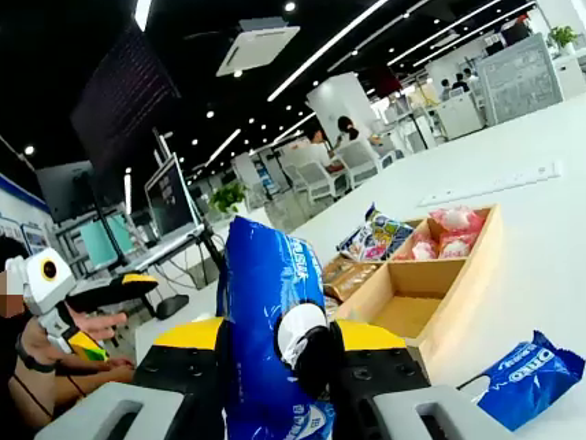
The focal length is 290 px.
Prompt: Estimate the camera's range to the surface at (423, 165). Use cm.
Response: about 83.3 centimeters

Prompt: how far away is the surface at (364, 150) from the camera in this shot
Use cm.
Response: about 317.6 centimeters

Prompt: What is the depth value of the surface at (303, 263) in cm?
Response: about 12.1 centimeters

Prompt: what is distance of the surface at (349, 88) to the camera
Use cm.
Response: about 500.1 centimeters

